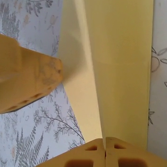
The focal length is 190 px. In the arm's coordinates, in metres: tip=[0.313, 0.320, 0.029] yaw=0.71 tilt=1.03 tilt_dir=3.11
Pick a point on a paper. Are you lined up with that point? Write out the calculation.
Paper: at (118, 52)
Going straight down, the gripper lands at: (125, 144)
Offset right in the image ≈ 0.004 m
Offset up in the image ≈ 0.051 m
Image right, in the arm's axes = (cos(yaw), sin(yaw)) = (cos(0.71), sin(0.71)) = (0.758, 0.652)
Image up, in the arm's axes = (-sin(yaw), cos(yaw)) = (-0.652, 0.758)
Move = offset right * image right + offset up * image up = 0.004 * (0.758, 0.652) + 0.051 * (-0.652, 0.758) = (-0.030, 0.041) m
Target = tip + move = (0.313, 0.320) + (-0.030, 0.041) = (0.283, 0.361) m
Length of the move = sqrt((-0.030)^2 + 0.041^2) = 0.051 m
Lined up (within 0.02 m)? 0.051 >= 0.02, so no
